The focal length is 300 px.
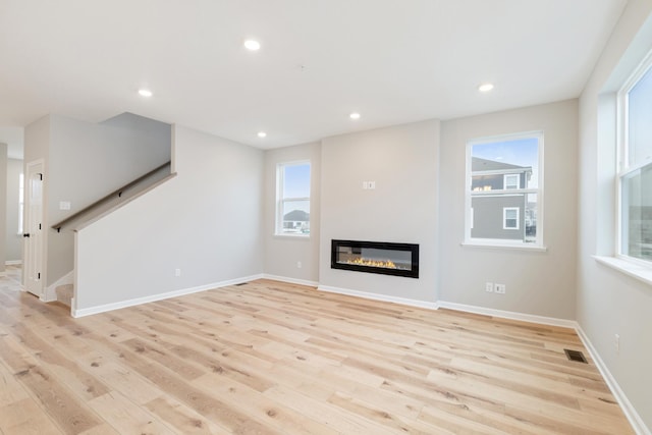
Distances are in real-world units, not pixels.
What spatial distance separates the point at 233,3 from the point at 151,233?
3.52m

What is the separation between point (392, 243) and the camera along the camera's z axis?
4523 mm

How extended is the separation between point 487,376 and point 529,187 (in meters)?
2.51

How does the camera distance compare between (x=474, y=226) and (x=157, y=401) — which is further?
(x=474, y=226)

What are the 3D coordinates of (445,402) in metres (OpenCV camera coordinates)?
(0.81, 1.25, 2.02)

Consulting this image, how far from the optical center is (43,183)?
14.3 ft

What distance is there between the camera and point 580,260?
328 cm

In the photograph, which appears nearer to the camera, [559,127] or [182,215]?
[559,127]

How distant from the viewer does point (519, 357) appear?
272 centimetres

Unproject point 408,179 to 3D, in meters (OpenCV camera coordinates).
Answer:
(1.21, -0.56, 4.43)

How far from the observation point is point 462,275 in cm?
412

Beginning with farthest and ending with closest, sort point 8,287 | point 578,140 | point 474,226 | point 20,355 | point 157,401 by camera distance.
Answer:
point 8,287 → point 474,226 → point 578,140 → point 20,355 → point 157,401

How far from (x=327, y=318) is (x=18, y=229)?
8.58 meters

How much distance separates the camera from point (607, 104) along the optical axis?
2611 millimetres

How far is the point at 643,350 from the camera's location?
1.74 metres

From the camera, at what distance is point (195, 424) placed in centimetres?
177

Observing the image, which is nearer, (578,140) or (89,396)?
(89,396)

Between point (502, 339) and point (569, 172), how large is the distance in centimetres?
210

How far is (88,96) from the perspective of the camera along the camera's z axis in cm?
356

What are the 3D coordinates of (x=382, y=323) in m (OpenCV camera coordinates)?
(0.68, 1.27, 3.58)

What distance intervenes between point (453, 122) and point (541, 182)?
53.4 inches

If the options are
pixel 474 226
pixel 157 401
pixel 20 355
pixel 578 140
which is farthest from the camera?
pixel 474 226

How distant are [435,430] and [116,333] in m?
3.17
